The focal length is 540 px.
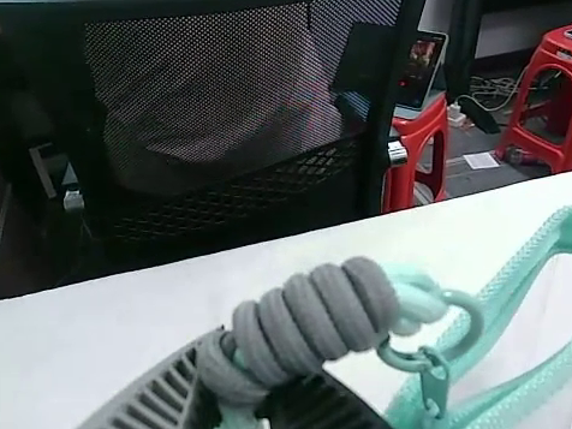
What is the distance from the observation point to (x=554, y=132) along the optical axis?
2145 millimetres

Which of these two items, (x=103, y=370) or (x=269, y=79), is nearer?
(x=103, y=370)

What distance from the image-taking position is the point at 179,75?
2.267ft

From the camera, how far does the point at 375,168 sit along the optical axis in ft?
2.96

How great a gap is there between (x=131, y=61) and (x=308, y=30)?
0.729ft

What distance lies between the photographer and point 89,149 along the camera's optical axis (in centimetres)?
72.1

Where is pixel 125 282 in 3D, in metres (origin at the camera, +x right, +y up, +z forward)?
(-0.154, -0.065, 0.512)

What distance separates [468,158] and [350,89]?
1.47 m

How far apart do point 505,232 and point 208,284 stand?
0.29 metres

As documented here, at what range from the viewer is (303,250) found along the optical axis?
535 millimetres

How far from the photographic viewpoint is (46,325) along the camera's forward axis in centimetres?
47.6

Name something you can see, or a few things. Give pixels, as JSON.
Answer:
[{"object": "pinched grey pull cord", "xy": [299, 322]}, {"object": "black mesh chair", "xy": [240, 189]}]

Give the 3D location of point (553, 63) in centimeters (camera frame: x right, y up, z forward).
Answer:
(91.6, 51.8, 193.0)

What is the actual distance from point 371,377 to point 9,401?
0.923ft

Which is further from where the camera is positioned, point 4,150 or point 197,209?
point 4,150

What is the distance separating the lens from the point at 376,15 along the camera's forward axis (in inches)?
28.31

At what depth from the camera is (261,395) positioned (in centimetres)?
11.0

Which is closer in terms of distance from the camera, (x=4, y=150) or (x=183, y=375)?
(x=183, y=375)
